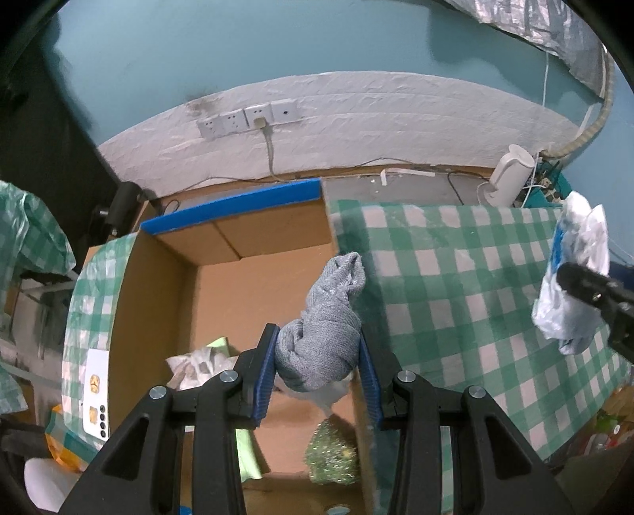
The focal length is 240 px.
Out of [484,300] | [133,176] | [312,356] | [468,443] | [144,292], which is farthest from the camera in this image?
[133,176]

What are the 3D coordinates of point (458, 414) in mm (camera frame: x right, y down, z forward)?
(49, 50, 61)

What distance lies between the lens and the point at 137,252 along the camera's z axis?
0.228 meters

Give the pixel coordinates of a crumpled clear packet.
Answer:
[198, 367]

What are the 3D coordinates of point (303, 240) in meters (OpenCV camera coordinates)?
(-0.014, -0.033, 0.299)

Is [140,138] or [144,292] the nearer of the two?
[144,292]

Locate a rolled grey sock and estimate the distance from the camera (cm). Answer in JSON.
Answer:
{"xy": [327, 329], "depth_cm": 10.2}

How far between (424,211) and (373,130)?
0.562 m

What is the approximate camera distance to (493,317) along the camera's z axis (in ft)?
0.834

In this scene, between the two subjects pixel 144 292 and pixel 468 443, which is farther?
pixel 144 292

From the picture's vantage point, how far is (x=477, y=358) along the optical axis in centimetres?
23.3

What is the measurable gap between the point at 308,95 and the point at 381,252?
23.55 inches

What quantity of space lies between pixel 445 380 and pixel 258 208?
0.277m

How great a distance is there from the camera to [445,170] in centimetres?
84.3

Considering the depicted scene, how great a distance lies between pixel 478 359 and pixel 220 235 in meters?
0.348

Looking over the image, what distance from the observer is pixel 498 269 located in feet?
0.923

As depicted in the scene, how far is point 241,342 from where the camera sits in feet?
0.881

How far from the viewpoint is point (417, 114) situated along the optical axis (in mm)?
639

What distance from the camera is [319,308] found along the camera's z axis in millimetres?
110

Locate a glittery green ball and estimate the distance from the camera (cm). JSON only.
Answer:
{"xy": [333, 456], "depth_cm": 17.1}

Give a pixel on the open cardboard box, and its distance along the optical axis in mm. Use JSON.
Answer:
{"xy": [254, 242], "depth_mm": 294}
